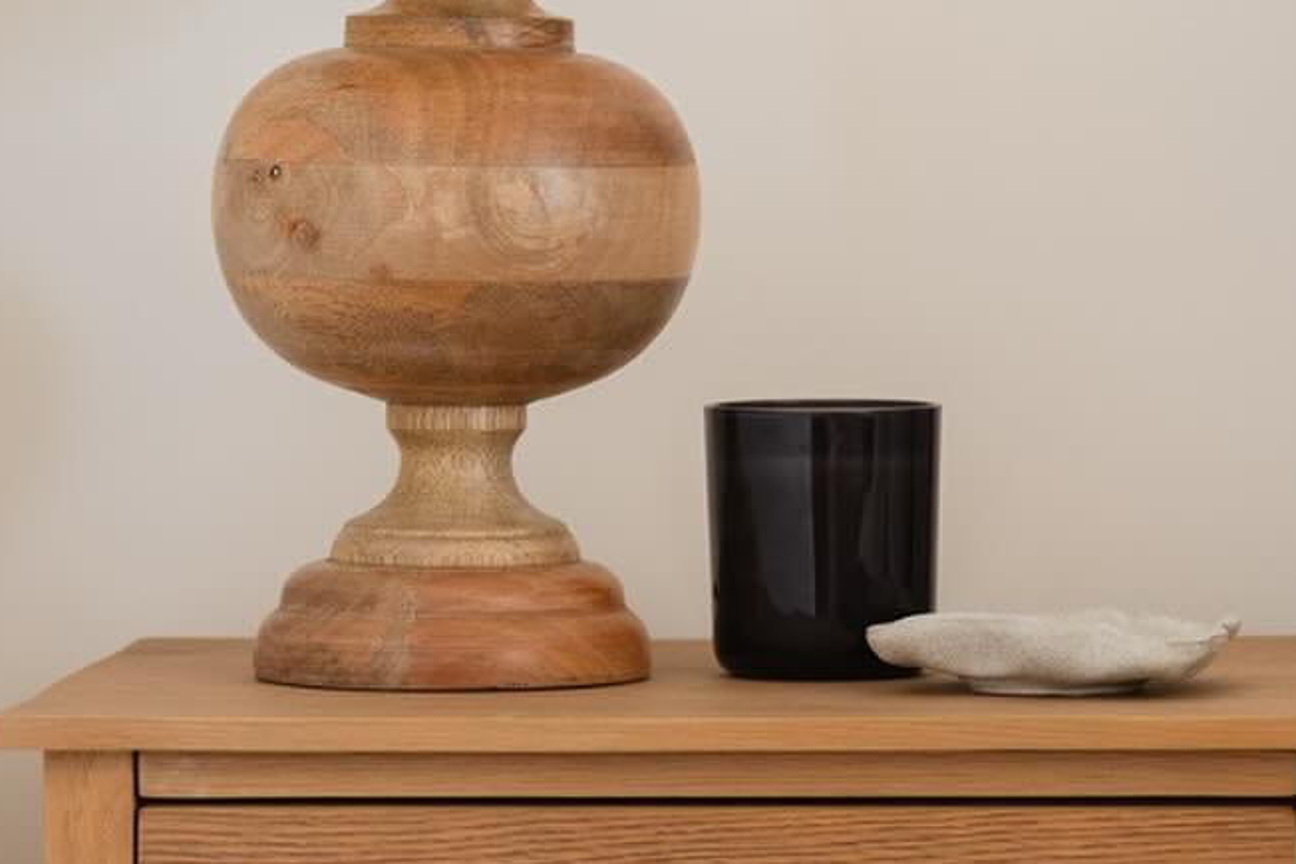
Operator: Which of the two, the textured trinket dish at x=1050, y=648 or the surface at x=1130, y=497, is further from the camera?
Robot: the surface at x=1130, y=497
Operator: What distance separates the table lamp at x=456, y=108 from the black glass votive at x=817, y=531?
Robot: 0.19 metres
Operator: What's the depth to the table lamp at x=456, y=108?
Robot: 1.75 metres
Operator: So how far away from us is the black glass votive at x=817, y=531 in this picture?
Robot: 1.79 metres
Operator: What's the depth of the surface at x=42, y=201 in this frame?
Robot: 1.96 metres
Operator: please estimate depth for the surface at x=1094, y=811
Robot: 1.69 metres
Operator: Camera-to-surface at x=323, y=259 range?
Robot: 1.75 metres
